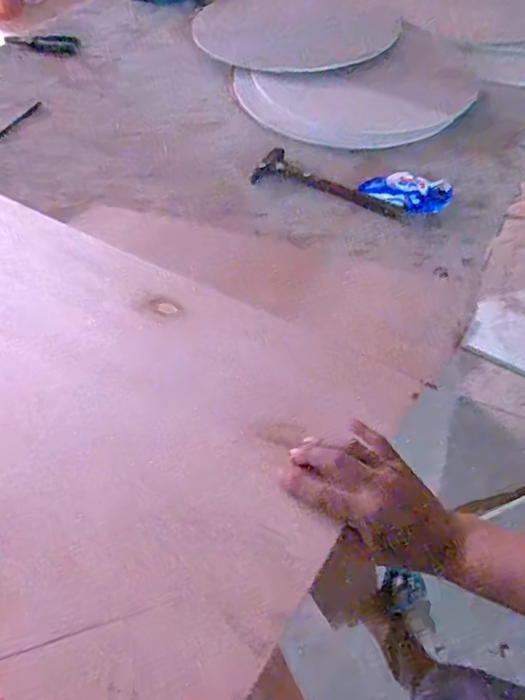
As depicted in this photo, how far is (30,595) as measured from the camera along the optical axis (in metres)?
0.392

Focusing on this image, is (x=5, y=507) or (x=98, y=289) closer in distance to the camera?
(x=5, y=507)

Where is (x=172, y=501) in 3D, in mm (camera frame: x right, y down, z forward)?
(-83, 139, 481)

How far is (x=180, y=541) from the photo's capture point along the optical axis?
454mm

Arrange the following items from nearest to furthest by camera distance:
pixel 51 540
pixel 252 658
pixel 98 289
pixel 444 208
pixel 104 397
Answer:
pixel 252 658 → pixel 51 540 → pixel 104 397 → pixel 98 289 → pixel 444 208

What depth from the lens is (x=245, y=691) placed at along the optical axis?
360mm

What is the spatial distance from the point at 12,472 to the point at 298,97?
80.2 centimetres

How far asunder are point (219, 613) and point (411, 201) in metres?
0.662

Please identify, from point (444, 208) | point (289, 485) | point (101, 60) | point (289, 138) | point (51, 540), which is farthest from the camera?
point (101, 60)

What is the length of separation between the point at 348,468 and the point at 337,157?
62.1 cm

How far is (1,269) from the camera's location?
0.679 metres

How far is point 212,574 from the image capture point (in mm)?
434

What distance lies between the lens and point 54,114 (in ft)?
3.184

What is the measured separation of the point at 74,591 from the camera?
16.03 inches

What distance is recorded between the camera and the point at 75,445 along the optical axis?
516 mm

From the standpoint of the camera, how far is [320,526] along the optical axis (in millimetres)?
451

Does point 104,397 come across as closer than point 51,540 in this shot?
No

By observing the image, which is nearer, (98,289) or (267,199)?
(98,289)

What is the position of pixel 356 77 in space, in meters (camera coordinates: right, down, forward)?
(0.169, -0.491, 0.940)

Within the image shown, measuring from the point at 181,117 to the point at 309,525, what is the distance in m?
0.792

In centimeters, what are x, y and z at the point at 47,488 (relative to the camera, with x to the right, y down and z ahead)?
(-19.1, 12.3, 46.4)

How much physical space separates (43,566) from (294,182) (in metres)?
0.664

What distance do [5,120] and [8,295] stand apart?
1.637ft
